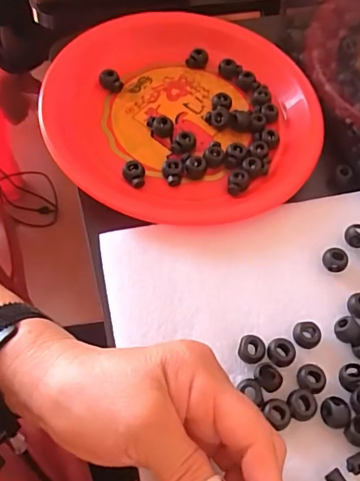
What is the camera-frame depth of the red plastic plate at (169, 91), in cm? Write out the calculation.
Edges: (39, 118), (324, 120)
Real size across the line of sight ≈ 23.9 cm
Size in pixels = √((324 - 39)² + (120 - 118)²) = 285 px
Focal length ≈ 470 px
Distance from the camera = focal length · real size / size in pixels = 470 · 23.9 / 285 = 39.4 cm
